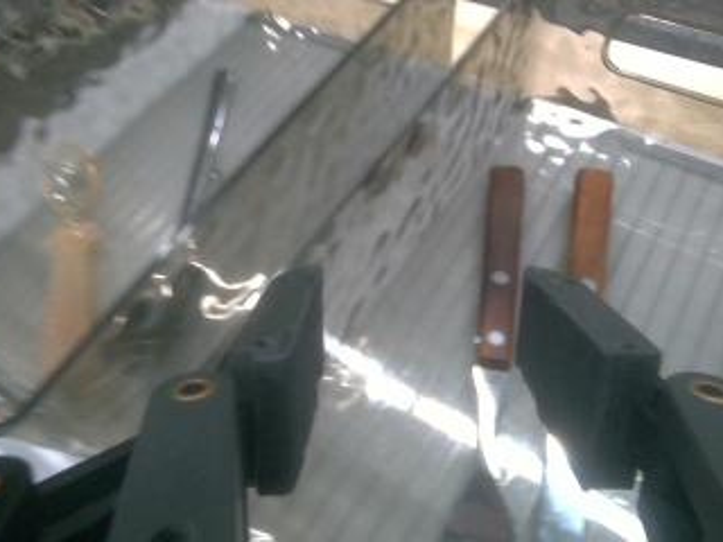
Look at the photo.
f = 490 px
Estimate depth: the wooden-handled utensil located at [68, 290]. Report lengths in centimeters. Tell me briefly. From the lens, the wooden-handled utensil located at [68, 290] is about 22.4 cm away.
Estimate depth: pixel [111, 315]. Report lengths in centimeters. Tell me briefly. From the lens, pixel [111, 315] is about 13.7 cm away.
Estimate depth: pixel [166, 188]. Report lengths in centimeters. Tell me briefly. From the lens, pixel [166, 188] is about 25.9 cm away.
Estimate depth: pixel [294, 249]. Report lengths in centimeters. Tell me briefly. From the lens, pixel [294, 249] is about 20.6 cm away.
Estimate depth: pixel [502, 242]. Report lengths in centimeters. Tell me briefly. From the lens, pixel [502, 242] is about 20.9 cm away.
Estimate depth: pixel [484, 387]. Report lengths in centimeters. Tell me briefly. From the lens, pixel [484, 387] is about 19.1 cm away.
